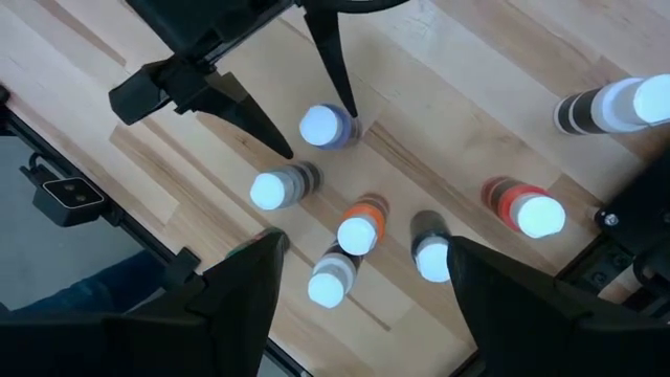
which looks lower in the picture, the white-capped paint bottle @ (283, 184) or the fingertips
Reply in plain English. The fingertips are lower in the picture.
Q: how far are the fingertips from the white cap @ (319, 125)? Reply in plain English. From the fingertips, the distance to the white cap @ (319, 125) comes to 13.7 centimetres.
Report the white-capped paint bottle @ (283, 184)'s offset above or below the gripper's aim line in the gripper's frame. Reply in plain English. The up/down offset of the white-capped paint bottle @ (283, 184) from the tool axis, in the gripper's own frame, is 2.5 centimetres down.
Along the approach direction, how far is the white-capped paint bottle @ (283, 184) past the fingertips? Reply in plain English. Along the tool axis, the white-capped paint bottle @ (283, 184) sits beyond the tool tip by 13.0 centimetres.
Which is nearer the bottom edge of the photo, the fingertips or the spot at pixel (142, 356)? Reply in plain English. The spot at pixel (142, 356) is nearer the bottom of the photo than the fingertips.
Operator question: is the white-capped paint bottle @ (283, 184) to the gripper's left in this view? yes
